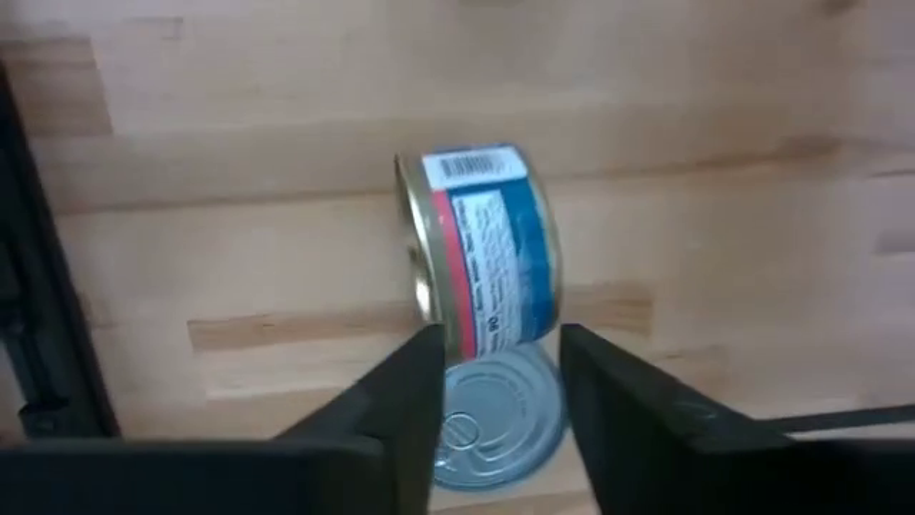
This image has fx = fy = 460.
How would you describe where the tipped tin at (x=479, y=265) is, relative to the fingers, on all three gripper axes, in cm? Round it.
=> left: 0 cm, up: 1 cm, forward: 3 cm
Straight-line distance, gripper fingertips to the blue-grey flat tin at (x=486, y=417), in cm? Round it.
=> roughly 12 cm
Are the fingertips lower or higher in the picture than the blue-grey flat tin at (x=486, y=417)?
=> higher
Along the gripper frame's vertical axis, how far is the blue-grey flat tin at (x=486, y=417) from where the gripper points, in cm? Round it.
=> down: 9 cm
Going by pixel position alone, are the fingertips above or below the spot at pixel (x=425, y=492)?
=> above
